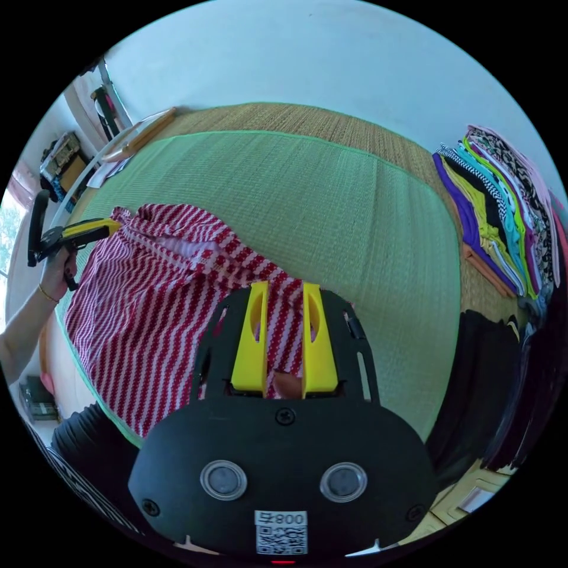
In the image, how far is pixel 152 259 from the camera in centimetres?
24.4

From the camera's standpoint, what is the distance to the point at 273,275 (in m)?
0.226

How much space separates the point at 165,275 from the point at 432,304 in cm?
46.7

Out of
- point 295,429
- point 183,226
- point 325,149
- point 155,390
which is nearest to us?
point 295,429

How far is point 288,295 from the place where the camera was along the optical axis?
0.714 ft

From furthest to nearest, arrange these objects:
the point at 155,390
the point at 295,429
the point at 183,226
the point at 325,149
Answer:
the point at 325,149, the point at 183,226, the point at 155,390, the point at 295,429

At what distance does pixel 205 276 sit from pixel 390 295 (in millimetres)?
286

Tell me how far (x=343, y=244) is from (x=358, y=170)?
219 millimetres

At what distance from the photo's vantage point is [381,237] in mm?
258

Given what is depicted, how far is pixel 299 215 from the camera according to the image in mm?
276

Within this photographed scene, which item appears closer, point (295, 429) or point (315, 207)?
point (295, 429)

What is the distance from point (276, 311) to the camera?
0.700ft

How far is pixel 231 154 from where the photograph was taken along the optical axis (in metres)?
0.332

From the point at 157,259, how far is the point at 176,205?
0.422 ft

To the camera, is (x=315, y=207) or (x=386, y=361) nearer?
(x=386, y=361)

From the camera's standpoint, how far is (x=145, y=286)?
0.228 meters

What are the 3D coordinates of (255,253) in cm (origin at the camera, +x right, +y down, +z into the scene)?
(-4.3, -4.9, 23.6)

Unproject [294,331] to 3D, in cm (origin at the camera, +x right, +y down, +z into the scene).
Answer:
(1.3, 5.6, 20.9)

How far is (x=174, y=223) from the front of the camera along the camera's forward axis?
273mm

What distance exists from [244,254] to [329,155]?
33.5 centimetres

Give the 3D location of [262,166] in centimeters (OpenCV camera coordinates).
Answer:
(-5.2, -27.3, 31.5)

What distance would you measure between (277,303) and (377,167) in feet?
1.341

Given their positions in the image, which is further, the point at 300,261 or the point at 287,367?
the point at 300,261
